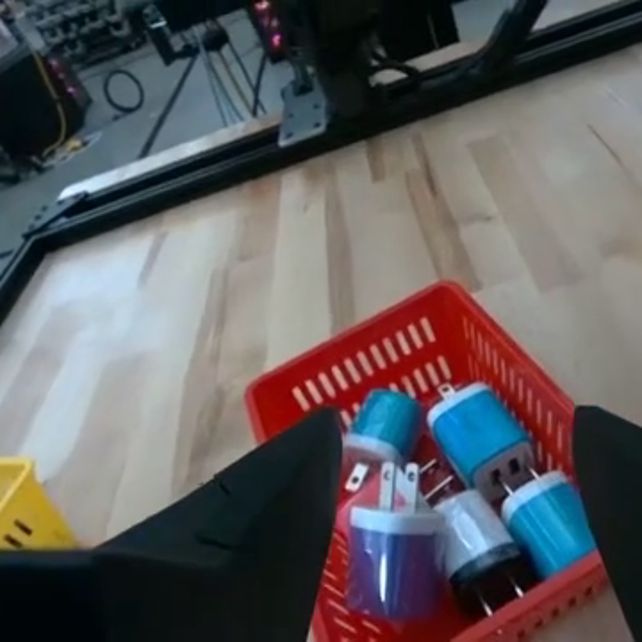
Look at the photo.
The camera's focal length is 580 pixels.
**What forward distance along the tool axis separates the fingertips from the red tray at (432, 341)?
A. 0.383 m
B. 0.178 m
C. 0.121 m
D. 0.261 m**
B.

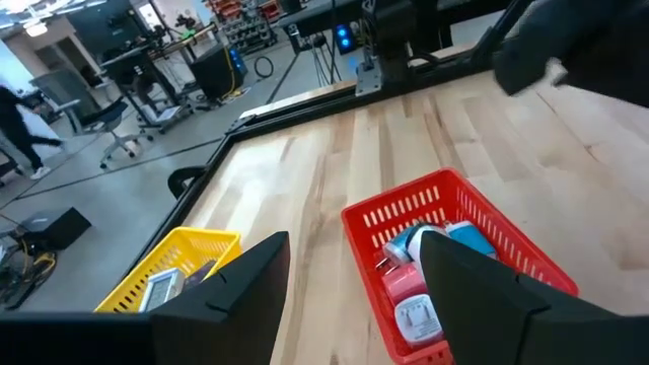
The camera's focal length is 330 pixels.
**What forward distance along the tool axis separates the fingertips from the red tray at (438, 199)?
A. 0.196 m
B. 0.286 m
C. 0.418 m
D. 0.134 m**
A.

